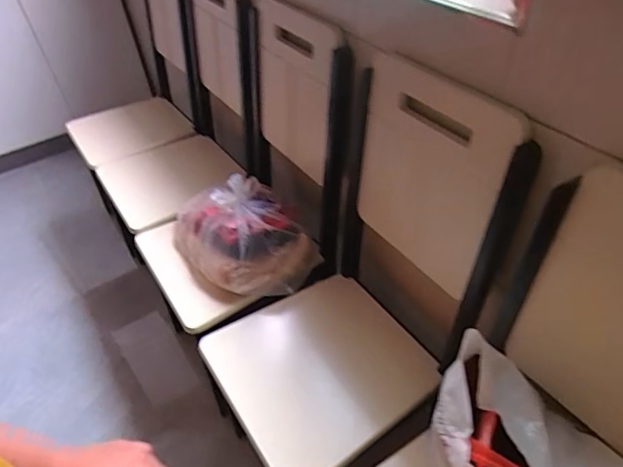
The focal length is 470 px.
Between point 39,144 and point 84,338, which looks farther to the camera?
point 39,144

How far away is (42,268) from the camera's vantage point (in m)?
1.867

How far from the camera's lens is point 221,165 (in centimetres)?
149.3

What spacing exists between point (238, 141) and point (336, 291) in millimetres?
575

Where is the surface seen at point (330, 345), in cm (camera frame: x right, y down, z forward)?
(3.8, 23.1, 96.3)

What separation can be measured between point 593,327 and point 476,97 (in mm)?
332

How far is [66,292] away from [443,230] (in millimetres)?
1508

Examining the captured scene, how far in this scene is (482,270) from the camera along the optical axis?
2.462 feet

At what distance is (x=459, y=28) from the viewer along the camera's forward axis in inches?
26.52

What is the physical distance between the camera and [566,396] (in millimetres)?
638

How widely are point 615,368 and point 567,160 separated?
264mm

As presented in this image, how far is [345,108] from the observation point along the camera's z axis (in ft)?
3.116

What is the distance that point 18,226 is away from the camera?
6.400 feet

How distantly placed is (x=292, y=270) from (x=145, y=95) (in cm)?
141.0

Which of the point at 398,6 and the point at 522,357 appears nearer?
the point at 522,357

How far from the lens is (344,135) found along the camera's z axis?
3.335ft

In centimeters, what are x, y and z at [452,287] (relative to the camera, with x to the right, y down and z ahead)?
(29.7, 11.3, 98.4)

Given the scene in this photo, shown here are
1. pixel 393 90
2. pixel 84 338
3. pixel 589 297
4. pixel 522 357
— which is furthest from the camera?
pixel 84 338

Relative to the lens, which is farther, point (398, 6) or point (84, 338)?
point (84, 338)

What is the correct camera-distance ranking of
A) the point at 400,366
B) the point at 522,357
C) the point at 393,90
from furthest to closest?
the point at 400,366 > the point at 393,90 > the point at 522,357

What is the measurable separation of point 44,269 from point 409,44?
167.7 cm

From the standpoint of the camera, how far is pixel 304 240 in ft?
3.374

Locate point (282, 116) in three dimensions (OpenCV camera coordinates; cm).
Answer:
(-6.7, -27.3, 109.4)
